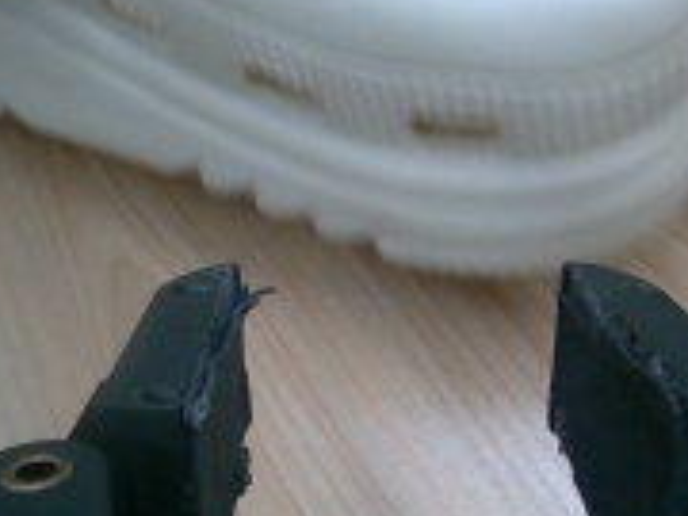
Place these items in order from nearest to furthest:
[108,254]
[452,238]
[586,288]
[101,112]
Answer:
[586,288] < [452,238] < [101,112] < [108,254]

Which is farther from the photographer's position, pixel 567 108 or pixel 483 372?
pixel 483 372

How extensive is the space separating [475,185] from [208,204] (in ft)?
0.296

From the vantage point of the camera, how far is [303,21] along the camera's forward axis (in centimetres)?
15.5

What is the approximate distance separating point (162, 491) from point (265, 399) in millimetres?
127

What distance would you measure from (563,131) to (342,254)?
72mm

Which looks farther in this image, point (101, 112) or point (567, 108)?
point (101, 112)

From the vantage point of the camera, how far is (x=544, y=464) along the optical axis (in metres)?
0.177

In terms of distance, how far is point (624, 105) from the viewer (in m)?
0.164

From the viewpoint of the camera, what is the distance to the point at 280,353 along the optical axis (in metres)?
0.202

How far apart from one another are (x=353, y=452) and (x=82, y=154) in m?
0.129

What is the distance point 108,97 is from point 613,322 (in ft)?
0.458

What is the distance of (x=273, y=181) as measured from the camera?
0.600 feet

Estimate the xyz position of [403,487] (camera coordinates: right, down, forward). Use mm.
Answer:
(13, 50, 179)

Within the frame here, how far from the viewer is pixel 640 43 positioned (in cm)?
16.0

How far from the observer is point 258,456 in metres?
0.189

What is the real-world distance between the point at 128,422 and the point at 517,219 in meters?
0.121

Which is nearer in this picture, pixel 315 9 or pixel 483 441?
pixel 315 9

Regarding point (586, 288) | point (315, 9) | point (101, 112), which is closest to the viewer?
point (586, 288)

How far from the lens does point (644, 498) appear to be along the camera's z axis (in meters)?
0.081

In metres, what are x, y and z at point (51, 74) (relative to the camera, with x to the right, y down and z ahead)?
(-0.070, -0.044, 0.198)

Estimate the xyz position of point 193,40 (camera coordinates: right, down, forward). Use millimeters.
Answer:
(-30, -44, 169)

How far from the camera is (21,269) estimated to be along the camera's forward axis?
0.756 ft
